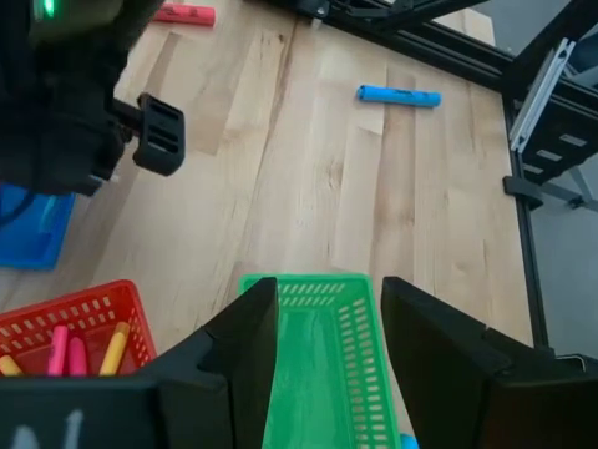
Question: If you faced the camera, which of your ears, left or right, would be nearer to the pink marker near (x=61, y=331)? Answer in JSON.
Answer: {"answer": "right"}

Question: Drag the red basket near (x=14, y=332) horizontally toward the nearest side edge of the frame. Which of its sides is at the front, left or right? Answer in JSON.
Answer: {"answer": "left"}

